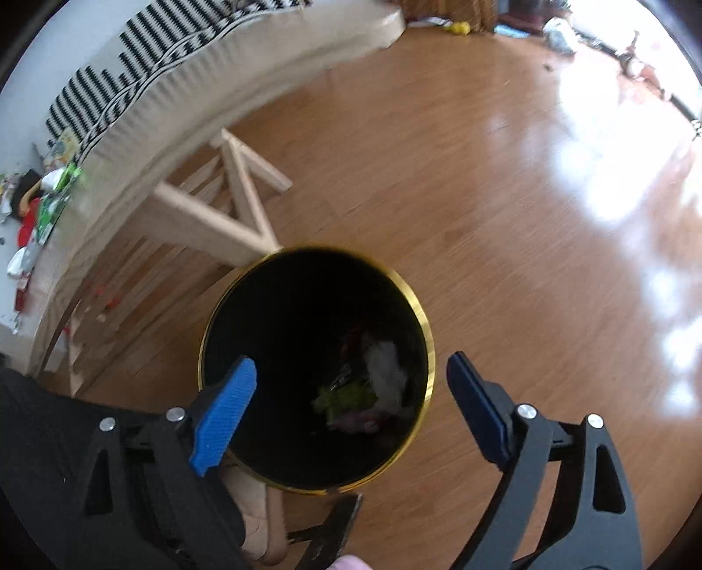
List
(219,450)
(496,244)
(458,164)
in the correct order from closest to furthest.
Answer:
(219,450) → (496,244) → (458,164)

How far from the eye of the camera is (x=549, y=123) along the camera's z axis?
62.8 cm

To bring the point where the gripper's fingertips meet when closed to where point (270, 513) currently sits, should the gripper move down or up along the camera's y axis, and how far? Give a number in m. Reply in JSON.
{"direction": "down", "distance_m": 0.324}

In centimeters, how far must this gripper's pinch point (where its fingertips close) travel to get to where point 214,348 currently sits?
22.8

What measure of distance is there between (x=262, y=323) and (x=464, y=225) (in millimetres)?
473

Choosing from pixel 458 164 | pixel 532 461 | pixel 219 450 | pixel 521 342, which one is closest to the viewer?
pixel 532 461

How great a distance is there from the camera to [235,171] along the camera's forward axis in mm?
397

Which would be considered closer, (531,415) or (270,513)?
(531,415)

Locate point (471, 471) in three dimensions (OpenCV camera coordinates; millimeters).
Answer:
(230, 355, 395)

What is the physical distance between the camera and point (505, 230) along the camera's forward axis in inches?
21.27

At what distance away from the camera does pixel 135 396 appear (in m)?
0.562

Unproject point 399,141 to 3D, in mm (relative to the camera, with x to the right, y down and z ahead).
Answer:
(133, -426, 687)

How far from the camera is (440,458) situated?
41.5cm

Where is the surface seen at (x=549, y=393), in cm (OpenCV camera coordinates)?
(39.8, 21.3, 40.8)

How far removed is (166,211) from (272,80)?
0.456ft

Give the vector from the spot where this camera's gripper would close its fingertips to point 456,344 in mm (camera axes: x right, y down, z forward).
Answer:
(198, 71, 355)

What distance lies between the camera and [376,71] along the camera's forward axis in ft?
2.891

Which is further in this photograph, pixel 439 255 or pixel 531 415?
pixel 439 255

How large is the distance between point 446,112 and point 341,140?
36.5 cm

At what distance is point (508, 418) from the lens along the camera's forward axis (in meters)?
0.072

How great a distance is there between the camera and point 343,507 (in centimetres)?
35.4

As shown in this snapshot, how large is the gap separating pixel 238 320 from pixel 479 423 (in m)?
0.311

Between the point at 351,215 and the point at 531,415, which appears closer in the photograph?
the point at 531,415

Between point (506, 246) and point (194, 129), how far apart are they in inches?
23.65

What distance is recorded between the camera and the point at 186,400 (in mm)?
529

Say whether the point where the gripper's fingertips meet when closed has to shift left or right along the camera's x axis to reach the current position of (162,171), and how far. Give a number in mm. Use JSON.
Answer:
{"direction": "left", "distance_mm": 117}

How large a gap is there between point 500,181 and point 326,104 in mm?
683
